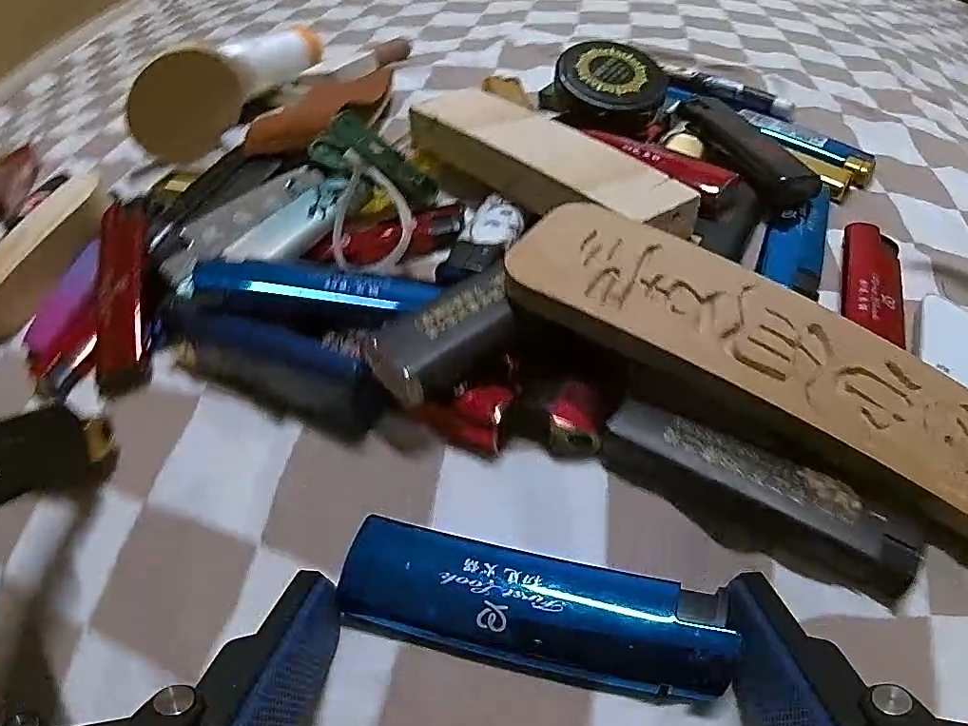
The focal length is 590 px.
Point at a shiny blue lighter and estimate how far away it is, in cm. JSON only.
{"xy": [576, 624], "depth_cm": 10.1}
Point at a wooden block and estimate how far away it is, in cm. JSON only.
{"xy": [772, 362], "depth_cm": 12.6}
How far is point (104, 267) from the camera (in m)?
0.16
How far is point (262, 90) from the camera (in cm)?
27.4
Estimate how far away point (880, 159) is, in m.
0.22
